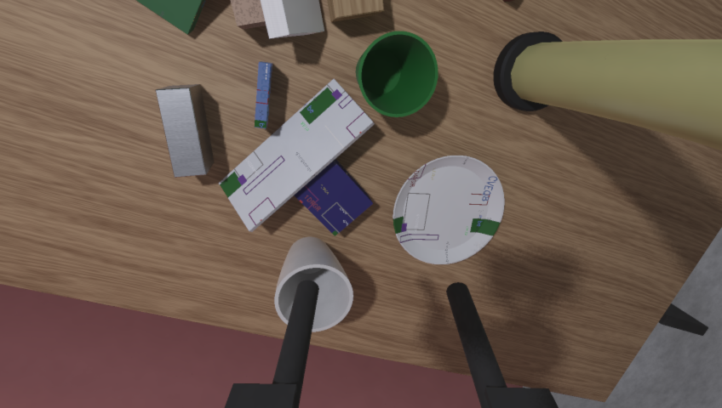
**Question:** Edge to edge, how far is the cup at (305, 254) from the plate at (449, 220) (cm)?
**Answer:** 8.3 cm

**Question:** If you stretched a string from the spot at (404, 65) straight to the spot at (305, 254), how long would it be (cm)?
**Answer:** 23.7 cm

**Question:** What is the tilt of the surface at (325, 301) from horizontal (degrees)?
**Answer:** 82°

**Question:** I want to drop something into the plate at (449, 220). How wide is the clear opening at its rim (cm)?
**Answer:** 14.8 cm

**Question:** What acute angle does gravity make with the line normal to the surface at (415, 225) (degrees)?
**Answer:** 0°

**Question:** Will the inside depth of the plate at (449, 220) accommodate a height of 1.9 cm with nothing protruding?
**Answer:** No

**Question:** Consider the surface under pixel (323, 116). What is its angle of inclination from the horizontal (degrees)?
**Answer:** 43°

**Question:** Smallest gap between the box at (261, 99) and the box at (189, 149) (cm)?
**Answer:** 5.4 cm

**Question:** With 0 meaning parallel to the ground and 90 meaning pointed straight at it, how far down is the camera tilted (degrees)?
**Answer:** 68°

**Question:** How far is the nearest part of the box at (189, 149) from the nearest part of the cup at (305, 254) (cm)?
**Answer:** 12.8 cm

